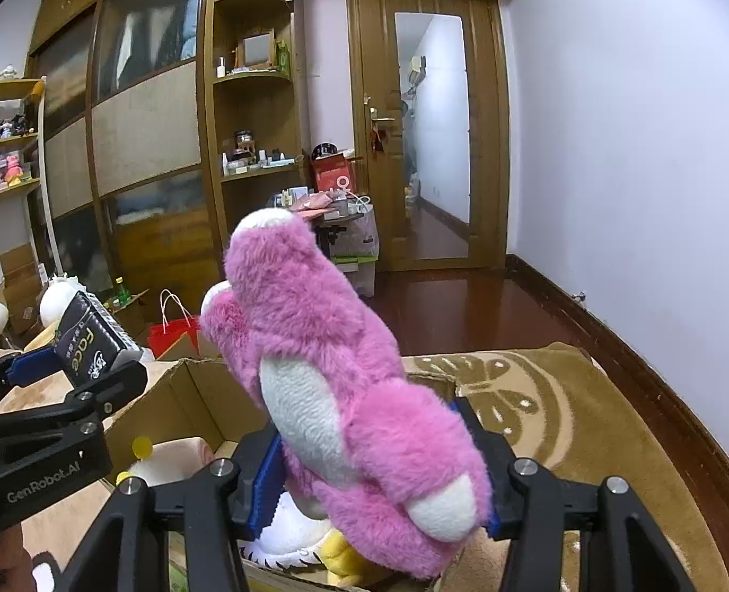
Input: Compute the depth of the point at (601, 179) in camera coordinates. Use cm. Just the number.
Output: 102.0
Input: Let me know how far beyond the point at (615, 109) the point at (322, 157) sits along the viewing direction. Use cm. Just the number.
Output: 75.7
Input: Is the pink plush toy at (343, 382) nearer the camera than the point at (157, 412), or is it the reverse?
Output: pink plush toy at (343, 382)
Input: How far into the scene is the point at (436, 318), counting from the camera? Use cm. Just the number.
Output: 151.2
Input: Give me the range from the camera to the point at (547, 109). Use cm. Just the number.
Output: 129.3
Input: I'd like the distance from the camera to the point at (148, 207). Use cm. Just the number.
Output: 131.2
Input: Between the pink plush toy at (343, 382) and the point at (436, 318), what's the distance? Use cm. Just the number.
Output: 148.3
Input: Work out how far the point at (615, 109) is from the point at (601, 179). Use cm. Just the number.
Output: 31.6
